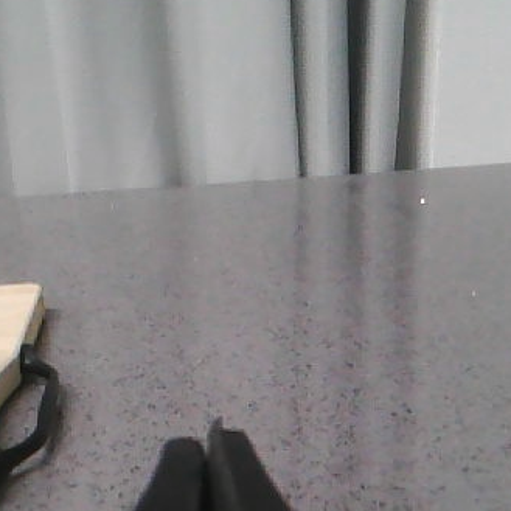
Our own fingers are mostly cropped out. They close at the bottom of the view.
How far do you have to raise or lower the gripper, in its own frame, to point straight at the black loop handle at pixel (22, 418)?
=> 10.8 cm down
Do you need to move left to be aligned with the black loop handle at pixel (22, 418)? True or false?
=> true
